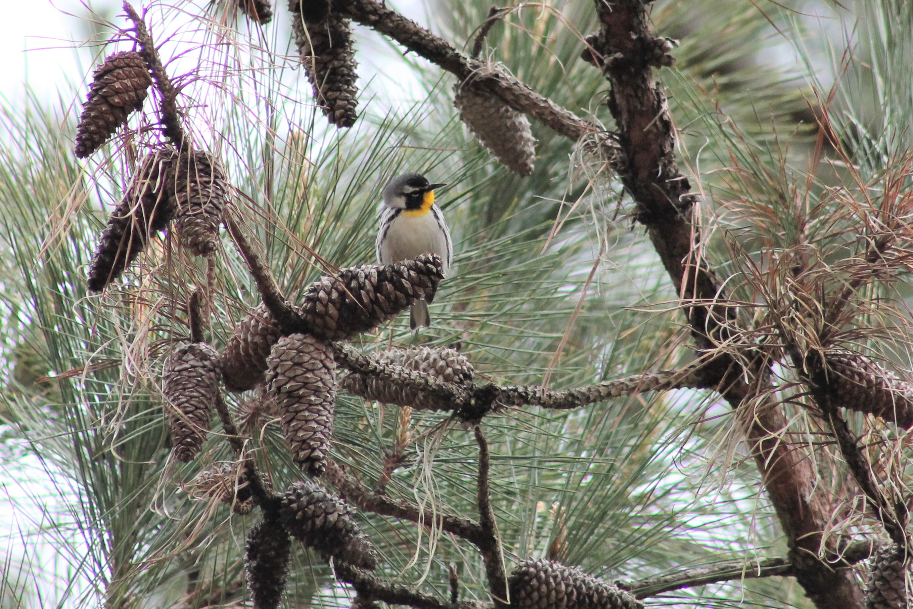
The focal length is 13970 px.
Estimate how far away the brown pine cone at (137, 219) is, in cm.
878.2
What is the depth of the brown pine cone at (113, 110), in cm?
875.4
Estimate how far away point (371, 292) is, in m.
8.801
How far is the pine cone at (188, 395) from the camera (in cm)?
884.6
